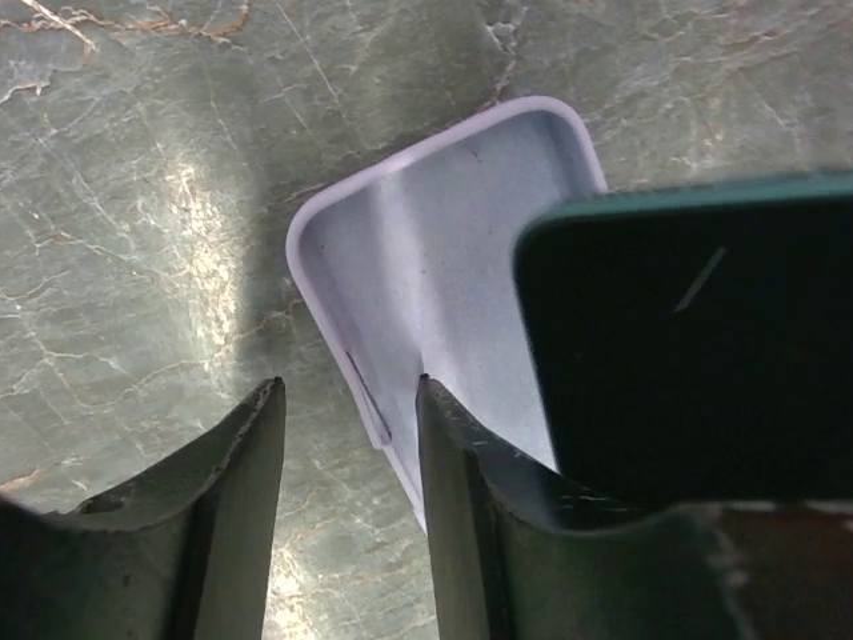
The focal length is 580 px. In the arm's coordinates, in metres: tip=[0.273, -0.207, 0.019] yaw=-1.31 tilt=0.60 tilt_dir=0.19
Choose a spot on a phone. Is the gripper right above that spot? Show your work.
Phone: pixel (716, 296)
Going straight down, the gripper lands at: (350, 379)
Gap right in the image ≈ 0.044 m
Gap up in the image ≈ 0.042 m
Image right, in the arm's axes = (cos(yaw), sin(yaw)) = (cos(-1.31), sin(-1.31)) = (0.258, -0.966)
Image up, in the arm's axes = (-sin(yaw), cos(yaw)) = (0.966, 0.258)
Move = gap right · image right + gap up · image up = 0.044 · (0.258, -0.966) + 0.042 · (0.966, 0.258) = (0.052, -0.032) m
Goal = tip + move = (0.273, -0.207) + (0.052, -0.032) = (0.325, -0.239) m
Distance to move = √(0.052² + (-0.032)²) = 0.061 m
Lined up (within 0.02 m)? 0.061 ≥ 0.02, so no
